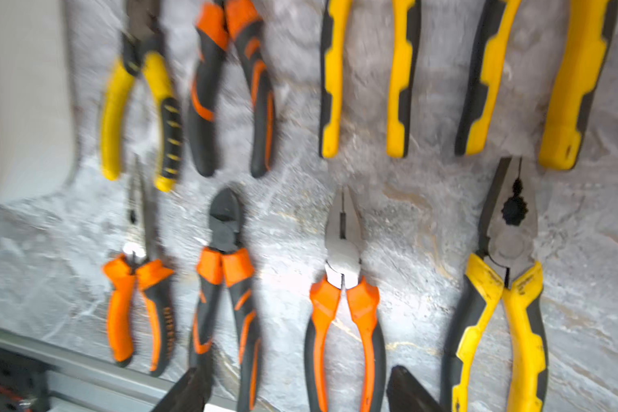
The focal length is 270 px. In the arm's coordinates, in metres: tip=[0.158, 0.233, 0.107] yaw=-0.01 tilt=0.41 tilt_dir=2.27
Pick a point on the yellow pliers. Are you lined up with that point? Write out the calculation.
Yellow pliers: at (143, 38)
Going straight down, the gripper lands at: (336, 295)
Offset right in the image ≈ -0.134 m
Offset up in the image ≈ 0.155 m
Image right, in the arm's axes = (cos(yaw), sin(yaw)) = (cos(-0.01), sin(-0.01)) = (1.000, -0.010)
Image up, in the arm's axes = (-sin(yaw), cos(yaw)) = (0.010, 1.000)
Move = offset right · image right + offset up · image up = -0.134 · (1.000, -0.010) + 0.155 · (0.010, 1.000) = (-0.132, 0.156) m
New position = tip + move = (0.158, 0.233) + (-0.132, 0.156) = (0.026, 0.389) m
Distance to move = √((-0.132)² + 0.156²) = 0.204 m
Lined up (within 0.02 m)? 0.204 ≥ 0.02, so no
